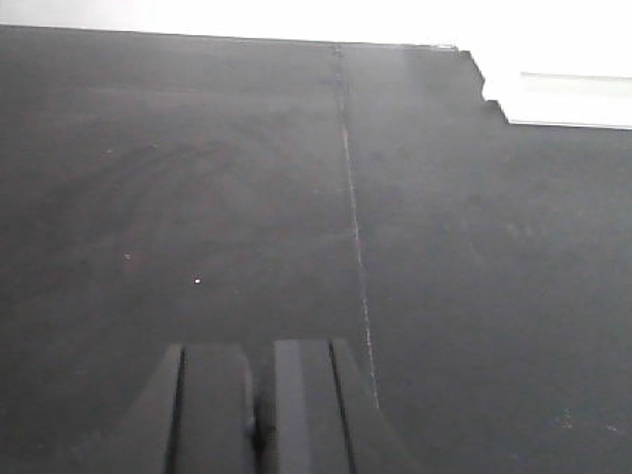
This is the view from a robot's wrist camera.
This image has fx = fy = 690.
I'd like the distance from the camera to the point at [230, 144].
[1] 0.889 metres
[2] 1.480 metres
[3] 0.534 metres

3

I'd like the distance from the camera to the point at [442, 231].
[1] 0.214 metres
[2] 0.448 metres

2

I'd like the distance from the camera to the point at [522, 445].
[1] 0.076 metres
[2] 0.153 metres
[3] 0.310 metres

3

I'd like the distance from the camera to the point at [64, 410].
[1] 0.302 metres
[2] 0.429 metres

1

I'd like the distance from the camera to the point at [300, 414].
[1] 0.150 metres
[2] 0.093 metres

2

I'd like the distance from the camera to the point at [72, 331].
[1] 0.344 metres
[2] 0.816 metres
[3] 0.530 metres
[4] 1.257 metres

1

